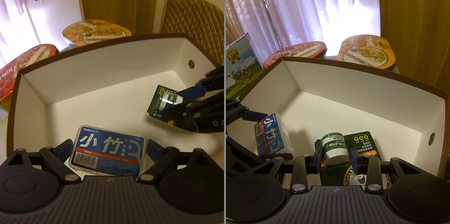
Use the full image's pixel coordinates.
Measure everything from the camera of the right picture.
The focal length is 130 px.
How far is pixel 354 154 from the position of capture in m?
0.11

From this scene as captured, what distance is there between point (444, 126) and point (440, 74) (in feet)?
1.66

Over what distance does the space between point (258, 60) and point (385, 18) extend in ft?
1.54

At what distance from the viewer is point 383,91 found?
20.0cm

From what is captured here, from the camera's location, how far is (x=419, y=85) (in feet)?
0.50

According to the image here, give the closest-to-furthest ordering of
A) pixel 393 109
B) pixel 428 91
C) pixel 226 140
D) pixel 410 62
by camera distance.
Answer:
pixel 226 140 → pixel 428 91 → pixel 393 109 → pixel 410 62

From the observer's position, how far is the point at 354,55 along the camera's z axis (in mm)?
264

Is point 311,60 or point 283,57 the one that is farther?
point 283,57

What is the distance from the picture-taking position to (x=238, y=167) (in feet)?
0.29

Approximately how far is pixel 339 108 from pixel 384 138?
12.1 centimetres

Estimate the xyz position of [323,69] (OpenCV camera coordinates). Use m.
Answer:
(-0.028, -0.080, 0.236)

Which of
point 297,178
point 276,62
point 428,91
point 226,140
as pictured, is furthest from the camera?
point 276,62

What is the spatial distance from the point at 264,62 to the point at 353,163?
1.318ft

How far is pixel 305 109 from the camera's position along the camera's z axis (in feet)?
1.02

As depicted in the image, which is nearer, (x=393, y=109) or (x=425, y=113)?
(x=425, y=113)

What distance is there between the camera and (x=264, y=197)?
0.04 metres

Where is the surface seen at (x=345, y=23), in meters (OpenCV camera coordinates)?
(0.075, -0.815, 0.978)

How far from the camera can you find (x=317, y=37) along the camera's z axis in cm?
112.1

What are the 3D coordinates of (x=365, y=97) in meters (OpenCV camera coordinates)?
(0.052, -0.027, 0.237)

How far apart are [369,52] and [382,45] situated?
0.183ft

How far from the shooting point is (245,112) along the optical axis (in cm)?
17.5

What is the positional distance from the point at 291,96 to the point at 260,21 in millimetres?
1238

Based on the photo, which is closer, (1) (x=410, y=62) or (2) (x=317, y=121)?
(2) (x=317, y=121)
